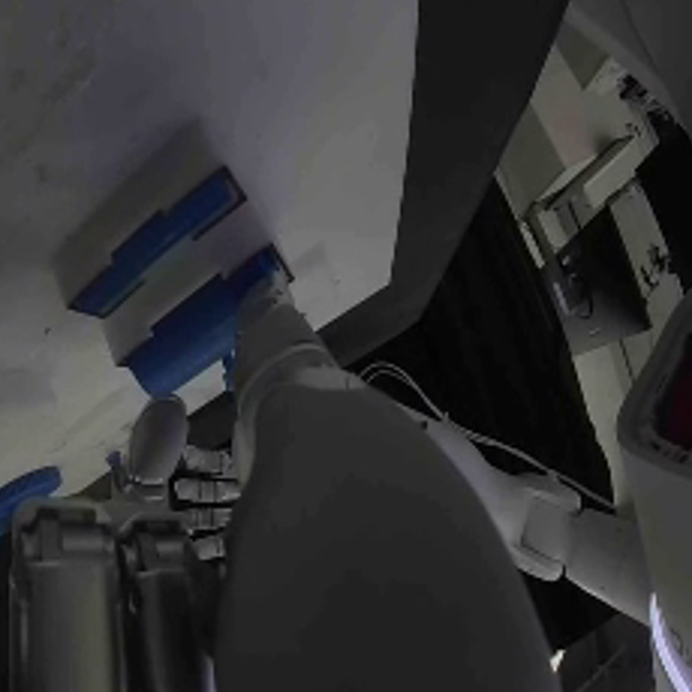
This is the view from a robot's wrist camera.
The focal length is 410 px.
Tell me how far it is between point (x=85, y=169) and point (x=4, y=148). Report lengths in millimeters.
22 mm.
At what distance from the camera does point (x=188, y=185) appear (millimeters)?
97 mm.
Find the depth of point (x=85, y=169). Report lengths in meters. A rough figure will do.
0.08 m.
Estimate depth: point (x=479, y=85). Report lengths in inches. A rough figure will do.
7 in.
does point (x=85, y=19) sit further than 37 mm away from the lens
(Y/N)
Y.
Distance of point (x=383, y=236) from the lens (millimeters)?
260 mm.
